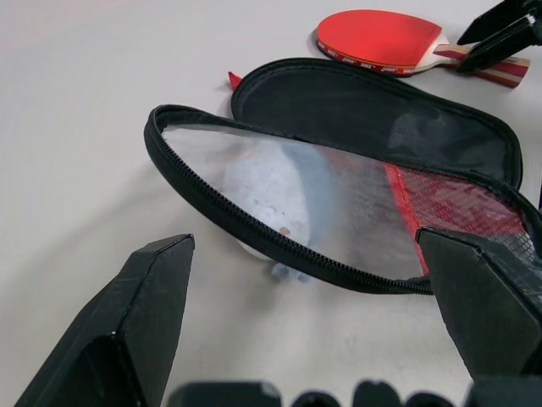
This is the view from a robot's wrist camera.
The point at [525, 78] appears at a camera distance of 361 millimeters.
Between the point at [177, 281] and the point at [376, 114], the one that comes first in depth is the point at [177, 281].
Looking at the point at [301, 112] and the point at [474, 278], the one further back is the point at [301, 112].
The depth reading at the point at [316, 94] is 314 millimeters.
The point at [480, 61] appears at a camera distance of 341 millimeters.
